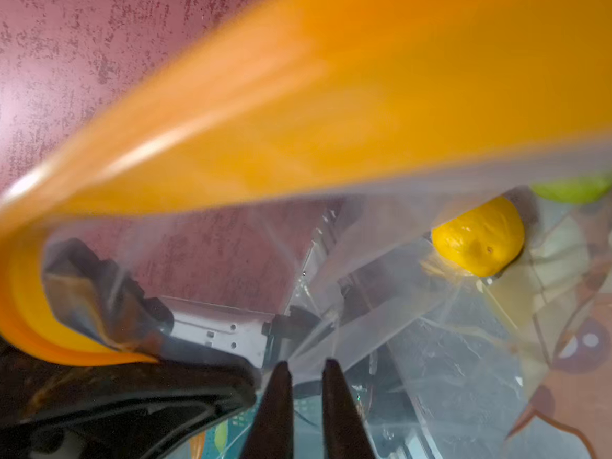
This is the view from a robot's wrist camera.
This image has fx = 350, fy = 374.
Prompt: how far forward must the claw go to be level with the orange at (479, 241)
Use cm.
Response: Roughly 18.5 cm.

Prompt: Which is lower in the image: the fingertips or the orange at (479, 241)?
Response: The fingertips.

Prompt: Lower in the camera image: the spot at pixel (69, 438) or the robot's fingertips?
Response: The spot at pixel (69, 438).

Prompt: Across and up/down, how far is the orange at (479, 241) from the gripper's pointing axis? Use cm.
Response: Right by 14.7 cm; down by 8.8 cm.

